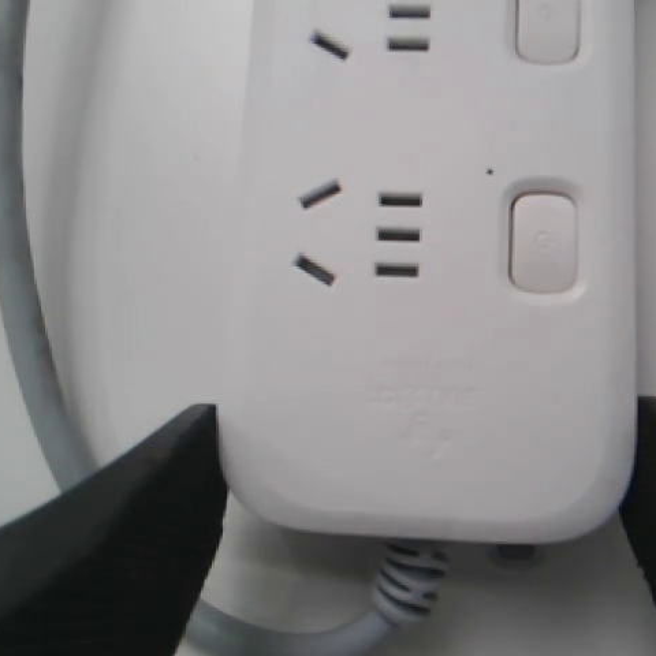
Query: I'd like the real length of the switch @ [543, 217], please.
Result: 1.7 centimetres
Query: What's the actual width across the switch @ [543, 217]?
Result: 1.1 centimetres
Query: Camera distance of the switch @ [543, 217]?
[1] 11.4 centimetres
[2] 6.6 centimetres
[3] 19.6 centimetres
Result: 1
Query: Estimate how far from the lens the power strip is.
[1] 10.9 centimetres
[2] 7.6 centimetres
Result: 1
